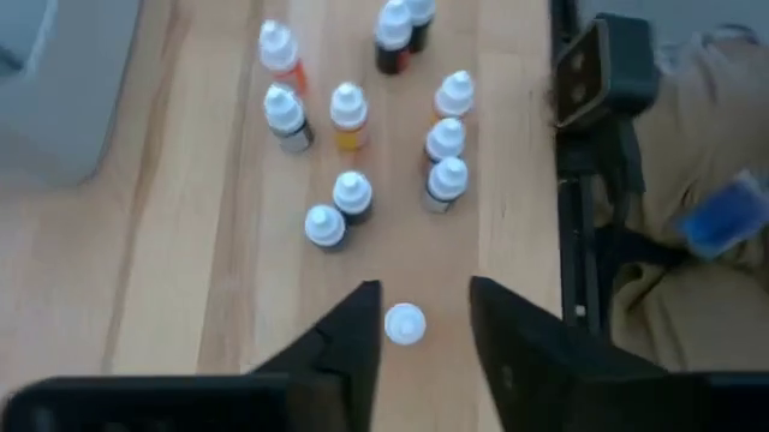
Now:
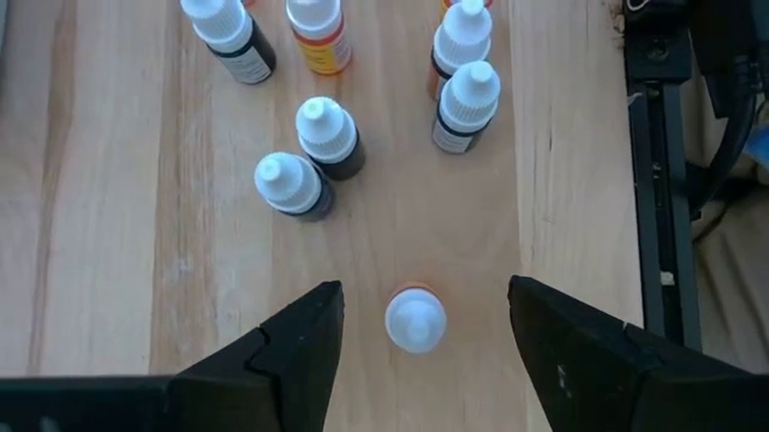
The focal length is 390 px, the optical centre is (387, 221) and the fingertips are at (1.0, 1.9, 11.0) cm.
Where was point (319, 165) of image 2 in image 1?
[343, 214]
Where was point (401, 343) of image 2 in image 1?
[395, 337]
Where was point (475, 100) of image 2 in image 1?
[451, 181]
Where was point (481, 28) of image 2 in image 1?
[457, 138]
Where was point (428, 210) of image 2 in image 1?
[416, 251]
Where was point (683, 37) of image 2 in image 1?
[592, 146]
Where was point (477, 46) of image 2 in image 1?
[454, 147]
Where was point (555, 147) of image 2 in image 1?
[507, 214]
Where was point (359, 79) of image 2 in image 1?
[372, 155]
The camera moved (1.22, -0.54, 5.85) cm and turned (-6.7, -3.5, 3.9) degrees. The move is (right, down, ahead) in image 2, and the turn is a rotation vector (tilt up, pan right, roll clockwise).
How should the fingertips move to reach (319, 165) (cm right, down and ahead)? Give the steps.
Match in image 1: (343, 214)
Lens distortion: small
Without the rotation = (343, 214) rotated by (6.7, 3.5, -3.9) degrees = (365, 170)
Shift in x = 365 - 319 = 46 px
Pixels from centre = 365 - 387 = -22 px
Depth = (focal length * move right - pixels from centre * move ahead) / shift = (390 * 1.22 - (-22) * 5.85) / 46 = (475.8 - (-128.7)) / 46 = 604.5 / 46 = 13.1 cm
Right of the camera = (x - centre x) * depth / focal length = (319 - 387) * 13.1 / 390 = -2.3 cm
Down from the camera = (y - centre y) * depth / focal length = (165 - 221) * 13.1 / 390 = -1.9 cm
From the fingertips = (right, down, depth) - fingertips = (-2.3, -1.9, 13.1) - (1.0, 1.9, 11.0) = (-3.3, -3.8, 2.1) cm
Is that point where the fingertips would close? no
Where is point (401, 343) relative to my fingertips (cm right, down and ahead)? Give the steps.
Match in image 1: (395, 337)
Lens distortion: small
Without the rotation = (395, 337) rotated by (6.7, 3.5, -3.9) degrees = (425, 288)
Shift in y = 288 - 343 = -55 px
Pixels from centre = 288 - 221 = 67 px
Depth = (focal length * move down - pixels from centre * move ahead) / shift = (390 * (-0.54) - 67 * 5.85) / (-55) = (-210.6 - 391.95) / (-55) = -602.55 / (-55) = 11.0 cm
Right of the camera = (x - centre x) * depth / focal length = (401 - 387) * 11.0 / 390 = 0.4 cm
Down from the camera = (y - centre y) * depth / focal length = (343 - 221) * 11.0 / 390 = 3.4 cm
From the fingertips = (right, down, depth) - fingertips = (0.4, 3.4, 11.0) - (1.0, 1.9, 11.0) = (-0.6, 1.5, 0.0) cm
Is that point where the fingertips would close? maybe
